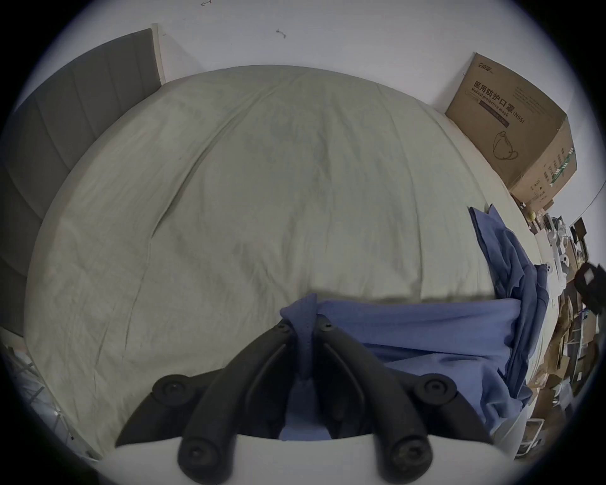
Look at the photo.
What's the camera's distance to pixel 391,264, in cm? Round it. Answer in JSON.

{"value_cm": 14}

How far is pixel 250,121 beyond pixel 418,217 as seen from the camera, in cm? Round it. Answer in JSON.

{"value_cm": 5}

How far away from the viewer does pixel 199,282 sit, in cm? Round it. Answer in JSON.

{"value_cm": 12}

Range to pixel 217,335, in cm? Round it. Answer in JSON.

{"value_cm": 10}

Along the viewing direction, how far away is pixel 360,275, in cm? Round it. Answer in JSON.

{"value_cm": 14}

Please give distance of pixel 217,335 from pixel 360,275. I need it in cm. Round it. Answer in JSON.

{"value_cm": 12}

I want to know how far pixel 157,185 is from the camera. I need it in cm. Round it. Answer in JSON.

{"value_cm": 15}

